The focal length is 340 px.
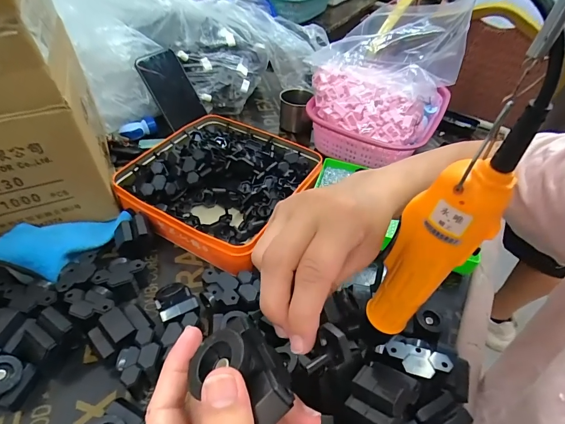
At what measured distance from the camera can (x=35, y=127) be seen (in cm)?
35.6

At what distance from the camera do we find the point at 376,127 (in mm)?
577

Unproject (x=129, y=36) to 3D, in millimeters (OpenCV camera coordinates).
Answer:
(-271, -311, 603)

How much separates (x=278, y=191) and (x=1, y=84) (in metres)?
0.333

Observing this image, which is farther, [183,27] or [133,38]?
[183,27]

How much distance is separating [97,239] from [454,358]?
451 millimetres

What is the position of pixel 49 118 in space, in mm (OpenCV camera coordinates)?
(-243, -98, 354)

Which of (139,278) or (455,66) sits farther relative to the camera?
(455,66)

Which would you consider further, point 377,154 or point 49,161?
point 377,154

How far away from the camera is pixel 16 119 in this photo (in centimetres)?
34.4

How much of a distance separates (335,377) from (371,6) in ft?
4.999

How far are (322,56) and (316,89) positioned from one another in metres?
0.067

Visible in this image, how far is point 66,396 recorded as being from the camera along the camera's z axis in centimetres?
34.4

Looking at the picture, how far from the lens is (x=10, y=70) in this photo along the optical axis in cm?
31.5

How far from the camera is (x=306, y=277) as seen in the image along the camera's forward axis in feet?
0.558

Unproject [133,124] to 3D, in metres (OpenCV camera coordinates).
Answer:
(-0.281, -0.165, 0.640)

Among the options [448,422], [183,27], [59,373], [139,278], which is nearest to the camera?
[448,422]

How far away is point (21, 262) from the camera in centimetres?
40.1

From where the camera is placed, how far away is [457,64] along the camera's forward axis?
1.955 feet

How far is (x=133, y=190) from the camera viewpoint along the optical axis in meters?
0.501

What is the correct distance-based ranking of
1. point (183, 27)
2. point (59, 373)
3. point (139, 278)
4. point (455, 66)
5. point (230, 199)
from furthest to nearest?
point (183, 27) → point (455, 66) → point (230, 199) → point (139, 278) → point (59, 373)

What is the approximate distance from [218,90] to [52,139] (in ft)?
1.233

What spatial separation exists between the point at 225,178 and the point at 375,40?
35.7cm
